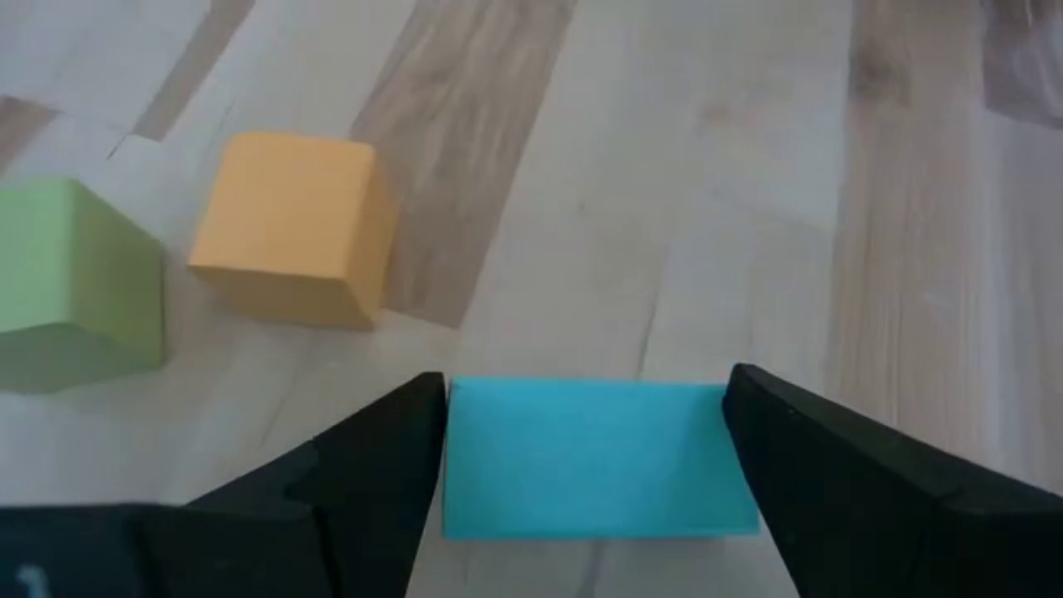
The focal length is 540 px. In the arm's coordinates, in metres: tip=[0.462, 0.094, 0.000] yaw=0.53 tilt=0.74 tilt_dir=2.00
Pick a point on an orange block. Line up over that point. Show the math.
Orange block: at (293, 228)
Going straight down, the gripper lands at: (591, 395)
Gap right in the image ≈ -0.056 m
Gap up in the image ≈ 0.023 m
Image right, in the arm's axes = (cos(yaw), sin(yaw)) = (cos(0.53), sin(0.53)) = (0.863, 0.506)
Image up, in the arm's axes = (-sin(yaw), cos(yaw)) = (-0.506, 0.863)
Move = gap right × image right + gap up × image up = -0.056 × (0.863, 0.506) + 0.023 × (-0.506, 0.863) = (-0.060, -0.008) m
Target = tip + move = (0.462, 0.094) + (-0.060, -0.008) = (0.402, 0.086) m
Distance to move = √((-0.060)² + (-0.008)²) = 0.061 m
Lined up before the move (within 0.02 m)? 0.061 ≥ 0.02, so no
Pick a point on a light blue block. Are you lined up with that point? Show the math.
Light blue block: at (585, 460)
Going straight down, the gripper lands at: (591, 395)
Gap right in the image ≈ -0.002 m
Gap up in the image ≈ -0.014 m
Image right, in the arm's axes = (cos(yaw), sin(yaw)) = (cos(0.53), sin(0.53)) = (0.863, 0.506)
Image up, in the arm's axes = (-sin(yaw), cos(yaw)) = (-0.506, 0.863)
Move = gap right × image right + gap up × image up = -0.002 × (0.863, 0.506) + (-0.014) × (-0.506, 0.863) = (0.005, -0.013) m
Target = tip + move = (0.462, 0.094) + (0.005, -0.013) = (0.467, 0.081) m
Distance to move = √(0.005² + (-0.013)²) = 0.014 m
Lined up (within 0.02 m)? 0.014 < 0.02, so yes
